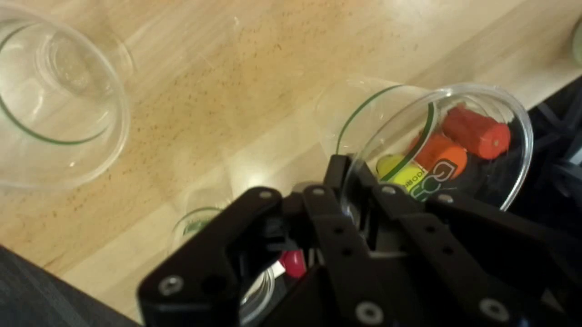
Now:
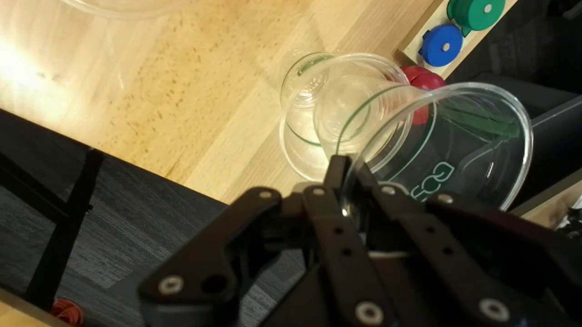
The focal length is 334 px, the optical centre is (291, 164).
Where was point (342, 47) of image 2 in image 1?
hidden
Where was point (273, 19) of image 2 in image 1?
[190, 161]
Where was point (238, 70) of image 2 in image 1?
[145, 193]
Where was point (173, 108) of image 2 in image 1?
[71, 211]
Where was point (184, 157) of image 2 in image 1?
[68, 254]
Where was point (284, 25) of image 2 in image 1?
[199, 168]
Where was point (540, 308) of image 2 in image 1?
on the gripper
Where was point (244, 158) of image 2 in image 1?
[131, 266]
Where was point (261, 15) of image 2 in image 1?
[179, 156]
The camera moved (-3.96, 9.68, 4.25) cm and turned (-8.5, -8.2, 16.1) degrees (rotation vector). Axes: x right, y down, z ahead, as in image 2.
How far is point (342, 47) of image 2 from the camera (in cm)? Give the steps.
Match in image 1: hidden, so can't triangulate
Depth ~ 32.0 cm
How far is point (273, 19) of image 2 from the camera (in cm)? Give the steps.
Match in image 1: (190, 161)
Lens distortion: small
Without the rotation = (190, 161) rotated by (8.5, 8.2, -16.1) degrees = (236, 134)
Parallax in y = 134 - 19 = 115 px
Pixels from centre = 134 - 164 = -30 px
Depth = (focal length * move down - pixels from centre * move ahead) / parallax = (334 * 9.68 - (-30) * 4.25) / 115 = (3233.12 - (-127.5)) / 115 = 3360.62 / 115 = 29.2 cm
